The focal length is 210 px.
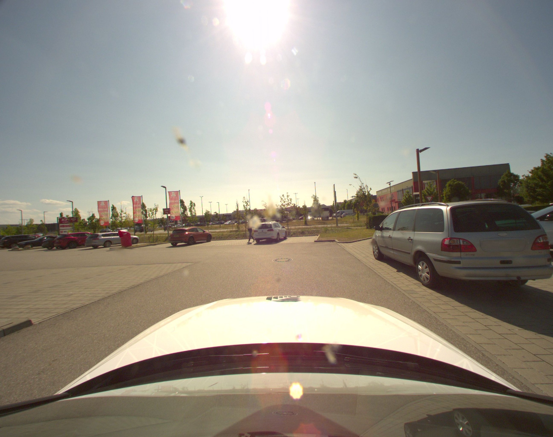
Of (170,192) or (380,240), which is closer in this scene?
(380,240)

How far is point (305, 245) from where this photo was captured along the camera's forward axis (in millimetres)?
11816

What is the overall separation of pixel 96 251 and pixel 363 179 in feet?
81.3

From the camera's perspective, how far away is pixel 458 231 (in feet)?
12.1

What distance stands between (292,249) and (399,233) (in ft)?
18.9

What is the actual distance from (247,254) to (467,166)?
69.6 meters

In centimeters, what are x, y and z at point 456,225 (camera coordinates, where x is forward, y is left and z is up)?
(367, -313, -13)

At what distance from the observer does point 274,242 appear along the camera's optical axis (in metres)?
14.5

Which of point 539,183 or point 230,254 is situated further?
point 539,183

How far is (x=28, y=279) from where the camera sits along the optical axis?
6699 millimetres

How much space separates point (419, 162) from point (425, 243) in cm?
1379

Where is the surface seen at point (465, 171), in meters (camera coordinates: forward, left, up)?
(54.73, -48.97, 12.00)

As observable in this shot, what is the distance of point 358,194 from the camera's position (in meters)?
22.4

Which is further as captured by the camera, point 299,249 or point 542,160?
point 542,160

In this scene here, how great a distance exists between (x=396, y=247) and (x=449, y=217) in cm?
191

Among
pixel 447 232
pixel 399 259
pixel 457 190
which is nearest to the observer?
pixel 447 232

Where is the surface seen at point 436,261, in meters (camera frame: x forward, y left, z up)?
(3.95, -2.99, -0.83)

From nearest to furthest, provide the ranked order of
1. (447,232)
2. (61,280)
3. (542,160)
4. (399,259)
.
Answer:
(447,232) < (399,259) < (61,280) < (542,160)

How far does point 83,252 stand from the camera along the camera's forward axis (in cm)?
1665

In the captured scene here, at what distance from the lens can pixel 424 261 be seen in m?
4.33

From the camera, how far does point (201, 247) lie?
47.6 feet

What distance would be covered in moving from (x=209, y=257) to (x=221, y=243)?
833 centimetres

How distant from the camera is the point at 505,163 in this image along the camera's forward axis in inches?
2109
